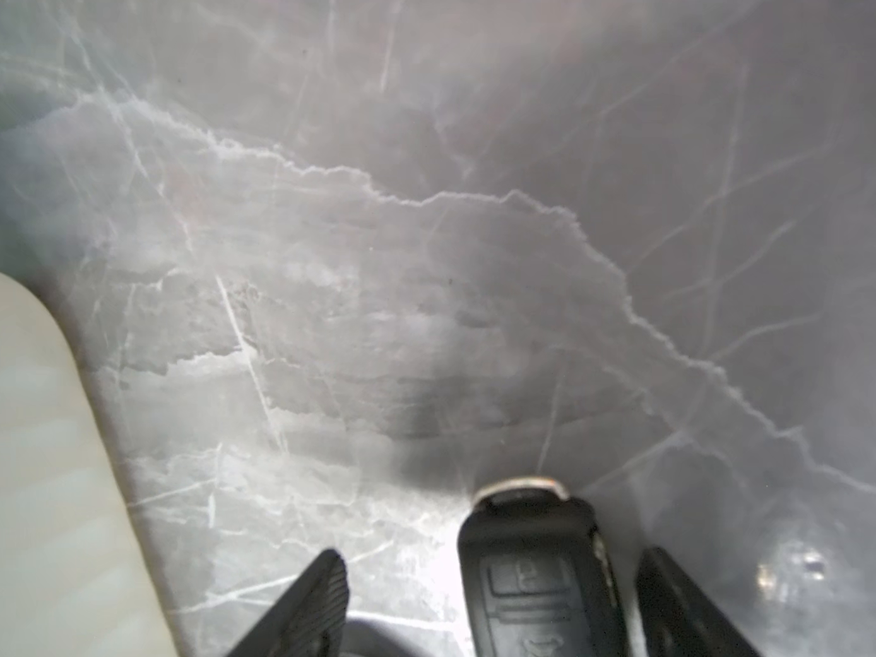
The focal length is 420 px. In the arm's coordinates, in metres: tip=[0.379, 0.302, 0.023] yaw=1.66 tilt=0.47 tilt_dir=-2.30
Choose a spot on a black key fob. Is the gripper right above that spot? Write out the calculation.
Black key fob: at (546, 618)
Going straight down, the gripper lands at: (476, 574)
Gap right in the picture ~ 0.017 m
Gap up in the picture ~ -0.001 m
Picture right, in the arm's axes = (cos(yaw), sin(yaw)) = (cos(1.66), sin(1.66)) = (-0.089, 0.996)
Picture up, in the arm's axes = (-sin(yaw), cos(yaw)) = (-0.996, -0.089)
Move = gap right * picture right + gap up * picture up = 0.017 * (-0.089, 0.996) + (-0.001) * (-0.996, -0.089) = (-0.001, 0.017) m
Goal = tip + move = (0.379, 0.302) + (-0.001, 0.017) = (0.378, 0.319) m
Distance to move = sqrt((-0.001)**2 + 0.017**2) = 0.017 m
Lined up (within 0.02 m)? 0.017 < 0.02, so yes
